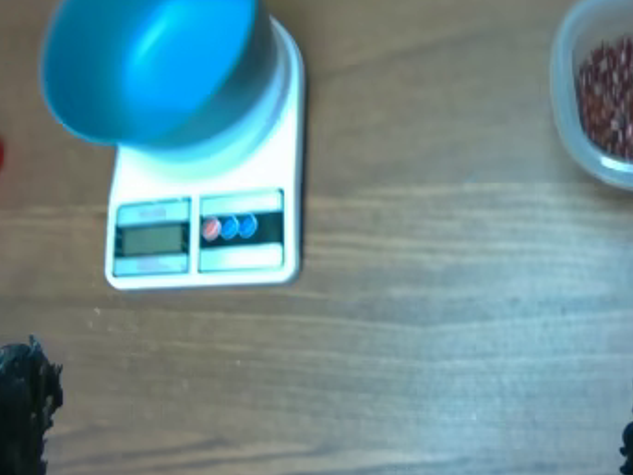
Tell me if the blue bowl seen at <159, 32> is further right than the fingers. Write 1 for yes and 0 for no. 0
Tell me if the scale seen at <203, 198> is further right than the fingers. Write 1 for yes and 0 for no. 0
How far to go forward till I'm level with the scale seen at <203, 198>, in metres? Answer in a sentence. Looking down the gripper's axis, the fingertips are behind the scale seen at <203, 198> by 0.306 m.
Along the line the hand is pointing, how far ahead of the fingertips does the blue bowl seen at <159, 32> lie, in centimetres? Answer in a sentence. The blue bowl seen at <159, 32> lies ahead of the gripper tips, along the gripper axis, by 39.3 cm.
